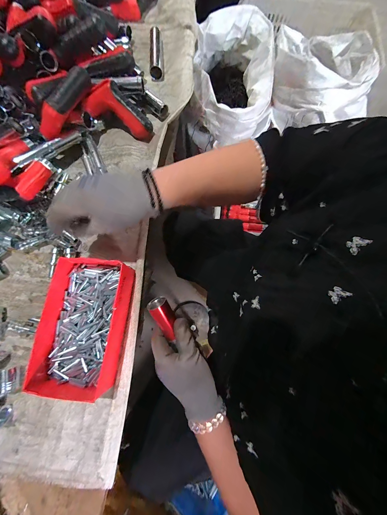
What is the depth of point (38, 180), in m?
0.354
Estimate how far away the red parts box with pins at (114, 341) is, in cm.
31.9
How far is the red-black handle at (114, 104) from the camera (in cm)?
39.8
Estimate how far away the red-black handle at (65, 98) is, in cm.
36.2
